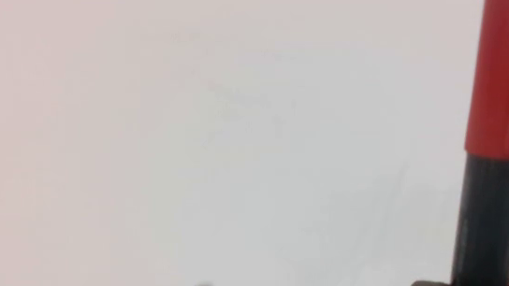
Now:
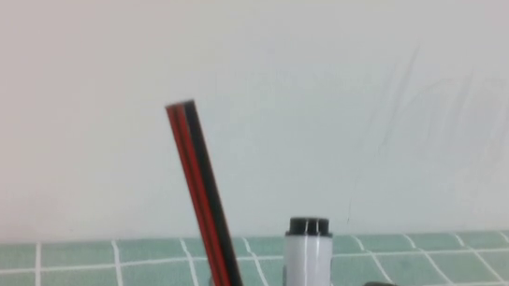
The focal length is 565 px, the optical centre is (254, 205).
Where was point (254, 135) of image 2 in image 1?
[263, 241]
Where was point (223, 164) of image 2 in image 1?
[236, 265]
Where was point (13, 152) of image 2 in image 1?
[58, 257]
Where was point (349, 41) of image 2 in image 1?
[344, 164]
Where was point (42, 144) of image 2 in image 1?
[83, 250]
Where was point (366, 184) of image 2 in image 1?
[363, 282]
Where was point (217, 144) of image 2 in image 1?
[231, 248]
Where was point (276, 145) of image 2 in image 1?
[282, 249]
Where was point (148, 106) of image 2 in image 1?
[173, 218]
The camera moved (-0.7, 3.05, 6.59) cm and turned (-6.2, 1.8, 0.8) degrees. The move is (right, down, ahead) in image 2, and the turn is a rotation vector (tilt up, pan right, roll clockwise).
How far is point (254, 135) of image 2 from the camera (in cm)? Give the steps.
Match in image 1: (263, 241)
Lens distortion: small
Corrected for the turn = (263, 241) rotated by (6.2, -1.8, -0.8) degrees = (245, 180)
Disparity in y = 180 - 135 = 45 px
Pixels from centre = 180 - 205 = -25 px
Depth = (focal length * move down - pixels from centre * move ahead) / disparity = (565 * 3.05 - (-25) * 6.59) / 45 = (1723.25 - (-164.75)) / 45 = 1888 / 45 = 42.0 cm
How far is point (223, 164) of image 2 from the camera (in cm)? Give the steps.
Match in image 1: (236, 265)
Lens distortion: small
Corrected for the turn = (236, 265) rotated by (6.2, -1.8, -0.8) degrees = (219, 204)
Disparity in y = 204 - 164 = 40 px
Pixels from centre = 204 - 205 = -1 px
Depth = (focal length * move down - pixels from centre * move ahead) / disparity = (565 * 3.05 - (-1) * 6.59) / 40 = (1723.25 - (-6.59)) / 40 = 1729.84 / 40 = 43.2 cm
